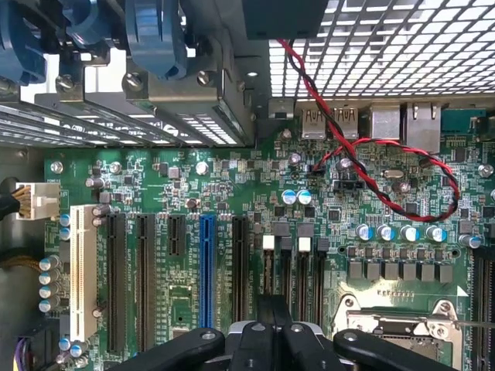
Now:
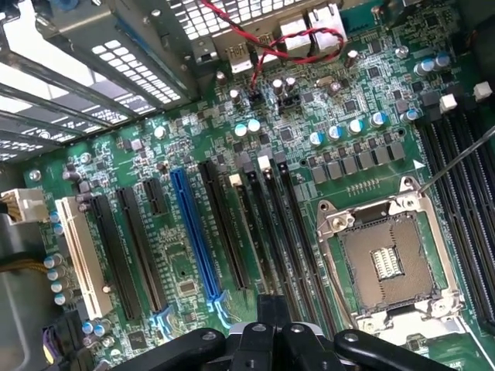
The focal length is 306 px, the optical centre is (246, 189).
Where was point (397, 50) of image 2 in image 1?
[480, 167]
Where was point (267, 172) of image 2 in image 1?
[304, 253]
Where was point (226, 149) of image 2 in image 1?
[266, 209]
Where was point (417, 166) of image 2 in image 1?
[459, 293]
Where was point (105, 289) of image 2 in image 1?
[95, 313]
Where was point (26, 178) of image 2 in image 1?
[47, 166]
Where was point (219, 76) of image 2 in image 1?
[285, 134]
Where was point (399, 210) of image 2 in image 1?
[425, 333]
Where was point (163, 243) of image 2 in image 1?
[169, 282]
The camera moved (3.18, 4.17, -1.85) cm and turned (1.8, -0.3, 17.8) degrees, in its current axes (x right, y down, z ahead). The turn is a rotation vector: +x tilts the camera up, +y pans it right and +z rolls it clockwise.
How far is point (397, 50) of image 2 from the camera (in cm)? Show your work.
Match in image 1: (480, 167)
Lens distortion: small
With the camera's turn undone = (480, 167) rotated by (-1.8, 0.3, -17.8) degrees = (465, 106)
Shift in x = 465 - 397 = 68 px
Pixels from centre = 465 - 246 = 219 px
Depth = (focal length · move right - pixels from centre · move ahead) / shift = (306 · 3.18 - 219 · (-1.85)) / 68 = (973.08 - (-405.15)) / 68 = 1378.23 / 68 = 20.3 cm
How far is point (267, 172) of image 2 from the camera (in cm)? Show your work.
Match in image 1: (304, 253)
Lens distortion: small
With the camera's turn undone = (304, 253) rotated by (-1.8, 0.3, -17.8) degrees = (324, 242)
Shift in y = 242 - 172 = 70 px
Pixels from centre = 242 - 189 = 53 px
Depth = (focal length · move down - pixels from centre · move ahead) / shift = (306 · 4.17 - 53 · (-1.85)) / 70 = (1276.02 - (-98.05)) / 70 = 1374.07 / 70 = 19.6 cm
